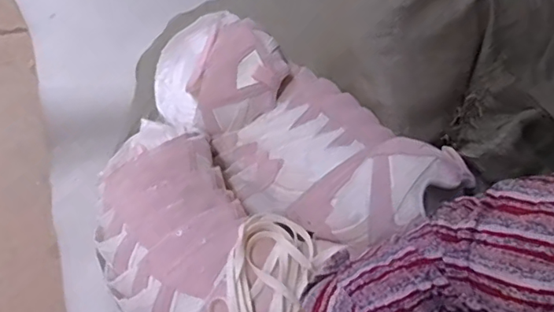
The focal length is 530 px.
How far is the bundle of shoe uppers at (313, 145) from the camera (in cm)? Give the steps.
Endpoints: (160, 51), (421, 219)
Real size ≈ 35.0 cm
Apparent size = √((421 − 160)² + (219 − 51)²) = 310 px
Distance = focal length × real size / apparent size = 530 × 35.0 / 310 = 59.8 cm
